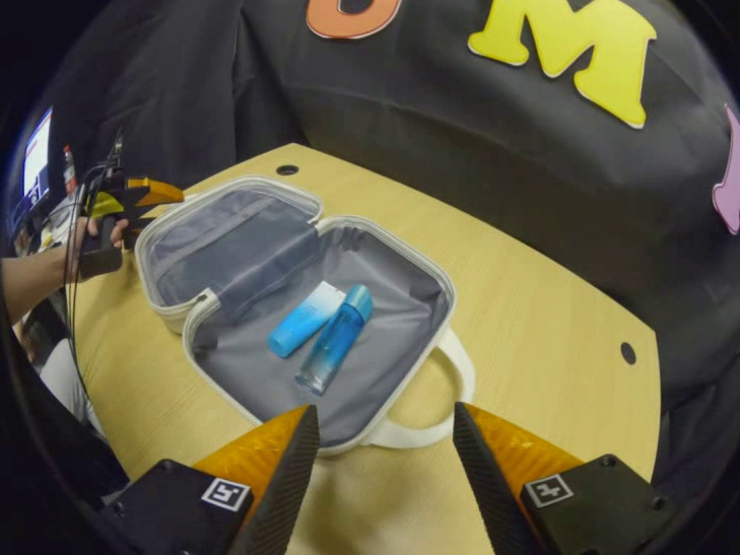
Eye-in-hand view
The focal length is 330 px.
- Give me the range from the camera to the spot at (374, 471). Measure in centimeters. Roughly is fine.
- 28 cm
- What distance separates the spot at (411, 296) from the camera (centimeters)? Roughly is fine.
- 42 cm
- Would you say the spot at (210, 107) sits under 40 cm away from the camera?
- No
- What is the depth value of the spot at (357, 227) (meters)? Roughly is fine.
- 0.43 m
